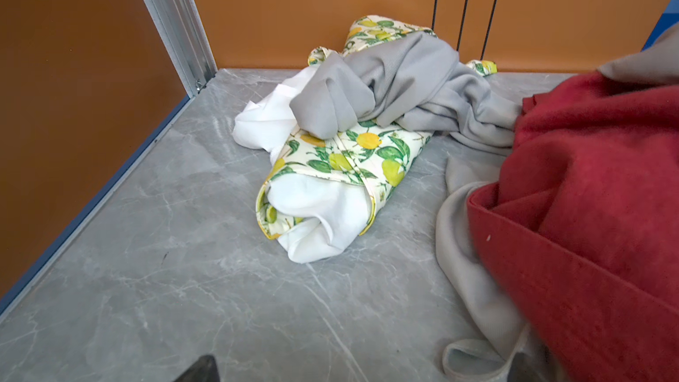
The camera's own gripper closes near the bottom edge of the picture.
the dark red garment at (636, 221) side-to-side offset from the jaws ... 98 mm to the right
end effector approach offset of the pastel floral cloth at (367, 157) ... 165 mm
end effector lateral offset to the grey garment at (403, 81) ... 33 mm to the right
TCP to the grey garment at (403, 81) along tool axis ... 190 mm
